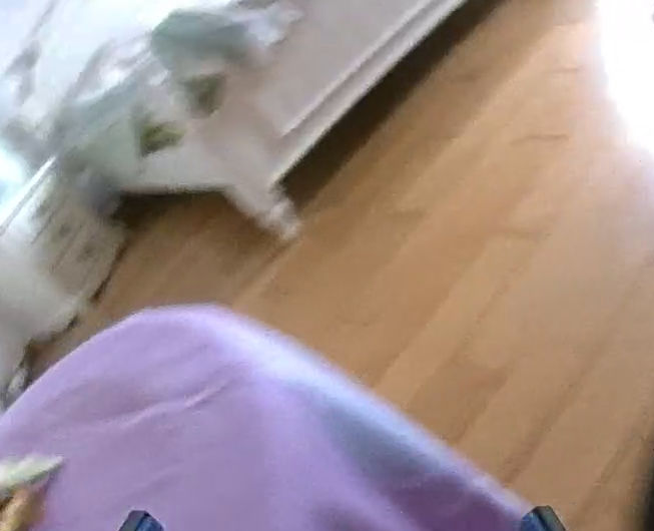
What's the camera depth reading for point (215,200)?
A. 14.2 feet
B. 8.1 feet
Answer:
B
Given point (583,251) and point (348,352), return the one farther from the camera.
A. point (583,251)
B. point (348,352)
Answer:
B
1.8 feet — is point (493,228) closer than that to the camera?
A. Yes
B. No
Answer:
B
